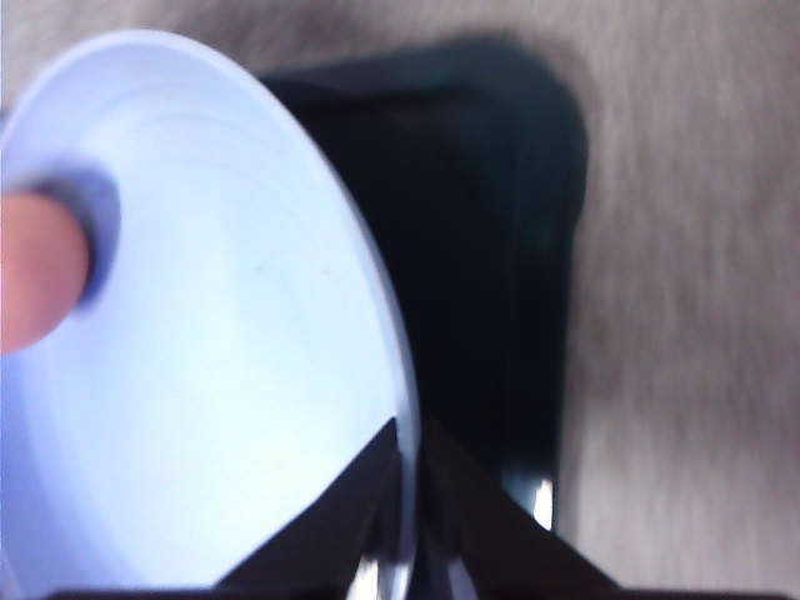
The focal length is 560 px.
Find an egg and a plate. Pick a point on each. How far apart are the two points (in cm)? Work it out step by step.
Egg: pixel (39, 270), depth ≈ 16.6 cm
Plate: pixel (225, 350), depth ≈ 16.4 cm
Offset in the image plane ≈ 6.0 cm
Depth offset = 16.6 − 16.4 = 0.2 cm
Straight-line distance = √(offset in the image plane² + depth offset²) = √(6.0² + 0.2²) = 6.0 cm
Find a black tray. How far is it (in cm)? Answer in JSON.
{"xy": [500, 249], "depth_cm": 12.3}
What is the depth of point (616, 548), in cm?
12.1
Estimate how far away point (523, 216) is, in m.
0.12
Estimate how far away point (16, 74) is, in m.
0.22
